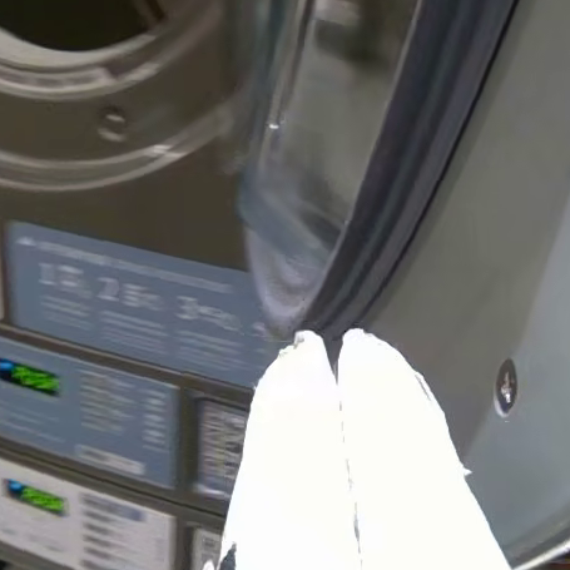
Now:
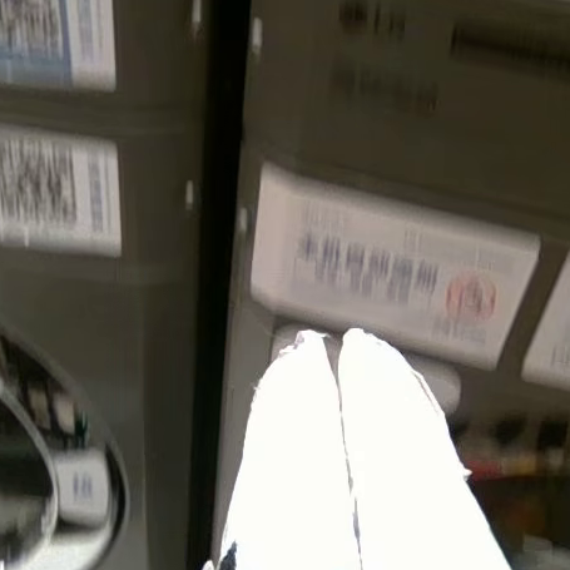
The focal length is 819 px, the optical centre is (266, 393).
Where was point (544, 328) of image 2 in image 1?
out of view
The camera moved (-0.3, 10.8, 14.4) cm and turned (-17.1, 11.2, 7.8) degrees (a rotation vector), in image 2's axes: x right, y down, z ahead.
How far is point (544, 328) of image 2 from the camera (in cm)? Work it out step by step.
Same point in image 1: out of view, so can't triangulate
Depth by eye: about 56.5 cm
